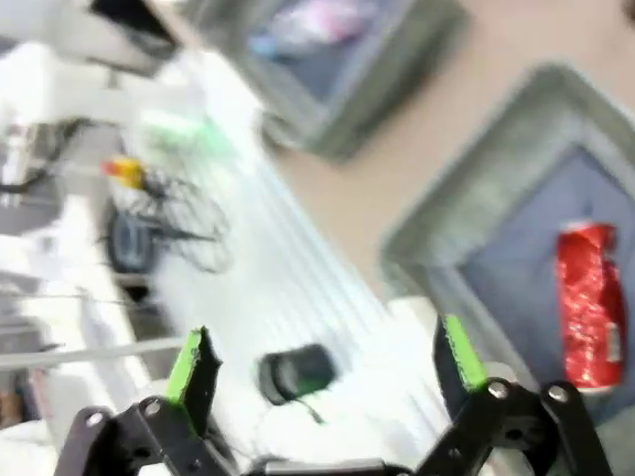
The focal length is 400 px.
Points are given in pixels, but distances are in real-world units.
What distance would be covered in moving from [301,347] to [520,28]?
21.15 inches

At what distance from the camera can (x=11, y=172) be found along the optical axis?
167.5 centimetres

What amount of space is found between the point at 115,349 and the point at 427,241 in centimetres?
69.4

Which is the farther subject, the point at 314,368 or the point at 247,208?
the point at 247,208

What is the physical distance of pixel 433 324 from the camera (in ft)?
1.027

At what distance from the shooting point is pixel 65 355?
2.182 ft

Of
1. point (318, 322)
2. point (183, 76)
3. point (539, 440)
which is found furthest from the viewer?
point (183, 76)

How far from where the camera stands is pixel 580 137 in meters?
0.281

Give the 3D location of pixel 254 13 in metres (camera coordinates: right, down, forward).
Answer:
(-0.086, -0.310, 0.493)

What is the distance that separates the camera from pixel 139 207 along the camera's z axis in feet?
3.094

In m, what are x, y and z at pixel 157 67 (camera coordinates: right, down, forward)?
(-0.932, -0.994, 2.078)

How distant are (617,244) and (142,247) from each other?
0.914 meters

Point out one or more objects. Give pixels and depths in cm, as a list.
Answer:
- red can (588,306): 25.0 cm

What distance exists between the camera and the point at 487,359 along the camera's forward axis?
331 millimetres

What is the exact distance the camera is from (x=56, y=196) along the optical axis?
3363 millimetres

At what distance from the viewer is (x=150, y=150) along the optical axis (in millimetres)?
851

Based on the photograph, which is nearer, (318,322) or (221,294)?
(318,322)

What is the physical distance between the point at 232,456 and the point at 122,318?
40.1 centimetres
